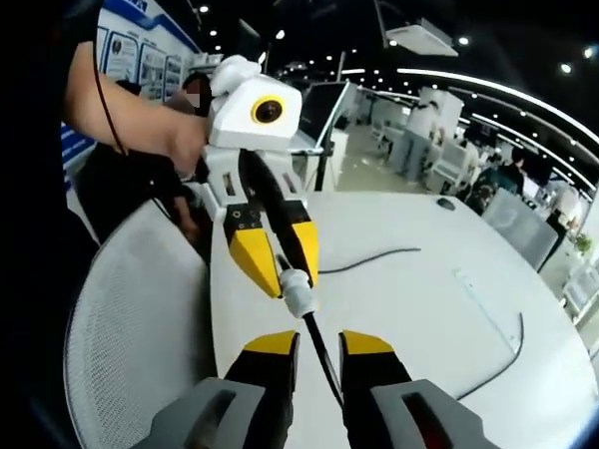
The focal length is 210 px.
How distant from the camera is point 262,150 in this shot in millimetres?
184

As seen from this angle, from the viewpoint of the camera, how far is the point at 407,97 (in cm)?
431.4

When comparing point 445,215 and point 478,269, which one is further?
point 445,215

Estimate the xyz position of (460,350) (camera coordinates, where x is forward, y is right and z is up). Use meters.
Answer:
(0.258, 0.304, -0.240)

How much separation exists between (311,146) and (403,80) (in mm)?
5744

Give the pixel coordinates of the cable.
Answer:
(316, 346)

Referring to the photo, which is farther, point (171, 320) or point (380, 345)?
point (171, 320)

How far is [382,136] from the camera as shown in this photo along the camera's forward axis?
4.162 metres

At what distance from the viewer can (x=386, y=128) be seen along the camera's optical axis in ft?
13.314

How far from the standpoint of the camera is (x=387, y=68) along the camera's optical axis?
12.765 ft

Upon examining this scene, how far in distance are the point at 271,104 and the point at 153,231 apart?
0.918 feet

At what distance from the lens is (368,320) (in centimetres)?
32.4

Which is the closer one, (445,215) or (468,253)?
(468,253)

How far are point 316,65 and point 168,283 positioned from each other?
18.303 ft

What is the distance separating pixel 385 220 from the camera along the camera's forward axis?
2.040 feet

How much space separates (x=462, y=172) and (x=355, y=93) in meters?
3.972

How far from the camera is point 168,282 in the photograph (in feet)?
0.959

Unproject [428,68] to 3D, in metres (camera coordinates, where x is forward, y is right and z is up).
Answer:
(3.023, 2.768, 3.502)
